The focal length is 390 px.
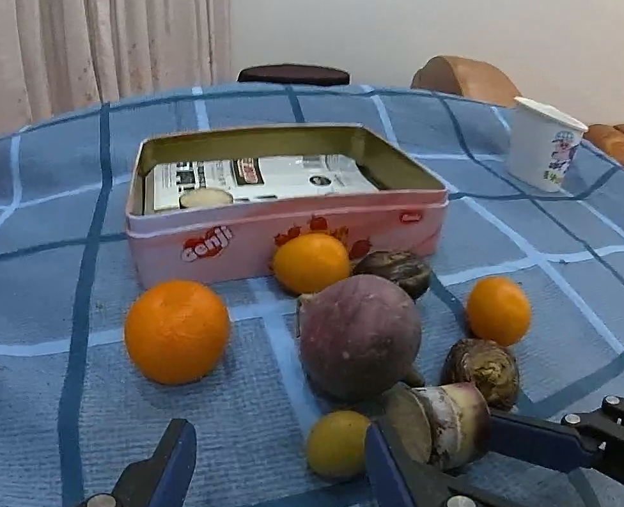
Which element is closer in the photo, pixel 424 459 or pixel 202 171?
pixel 424 459

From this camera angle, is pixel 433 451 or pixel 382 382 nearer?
pixel 433 451

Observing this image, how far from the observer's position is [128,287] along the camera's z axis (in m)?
0.21

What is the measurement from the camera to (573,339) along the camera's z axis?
204 mm

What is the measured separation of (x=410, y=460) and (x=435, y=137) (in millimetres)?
445

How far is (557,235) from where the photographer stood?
0.32m

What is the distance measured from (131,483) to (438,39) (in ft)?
8.89

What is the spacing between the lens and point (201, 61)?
203.5 cm

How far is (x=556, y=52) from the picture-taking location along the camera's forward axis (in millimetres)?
2001

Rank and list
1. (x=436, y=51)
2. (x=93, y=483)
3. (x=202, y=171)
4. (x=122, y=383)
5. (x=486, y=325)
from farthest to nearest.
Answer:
(x=436, y=51), (x=202, y=171), (x=486, y=325), (x=122, y=383), (x=93, y=483)

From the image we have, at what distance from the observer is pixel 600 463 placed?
0.339 feet

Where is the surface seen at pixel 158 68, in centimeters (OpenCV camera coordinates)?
(-71.0, -94.4, 167.9)

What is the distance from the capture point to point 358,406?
155 millimetres

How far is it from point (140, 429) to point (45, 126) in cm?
37.5

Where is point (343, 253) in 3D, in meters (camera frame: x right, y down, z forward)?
(0.017, 0.000, 0.213)

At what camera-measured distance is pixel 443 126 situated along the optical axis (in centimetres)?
47.2

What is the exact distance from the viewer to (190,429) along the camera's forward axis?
0.339 feet

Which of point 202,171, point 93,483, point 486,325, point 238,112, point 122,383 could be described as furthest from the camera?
point 238,112

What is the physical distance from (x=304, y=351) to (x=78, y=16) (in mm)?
1449

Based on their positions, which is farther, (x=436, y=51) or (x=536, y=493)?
(x=436, y=51)

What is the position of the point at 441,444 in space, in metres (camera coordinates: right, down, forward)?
(0.045, 0.062, 0.117)

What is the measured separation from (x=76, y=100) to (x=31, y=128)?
1.04 metres

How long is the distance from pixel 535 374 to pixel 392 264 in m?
0.10
